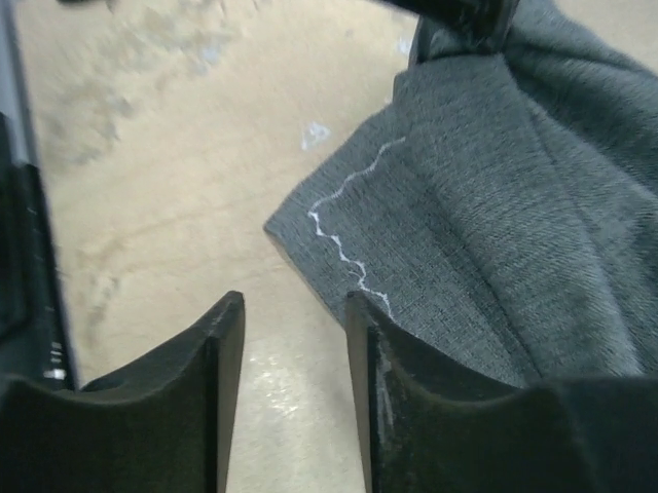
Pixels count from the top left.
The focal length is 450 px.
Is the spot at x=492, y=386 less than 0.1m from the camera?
Yes
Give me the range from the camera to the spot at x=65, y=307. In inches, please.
About 10.2in
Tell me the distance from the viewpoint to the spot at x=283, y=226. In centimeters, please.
About 22.8cm
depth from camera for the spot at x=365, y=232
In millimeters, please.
About 212mm
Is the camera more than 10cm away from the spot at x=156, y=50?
Yes
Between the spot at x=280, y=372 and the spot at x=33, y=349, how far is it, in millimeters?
About 159mm
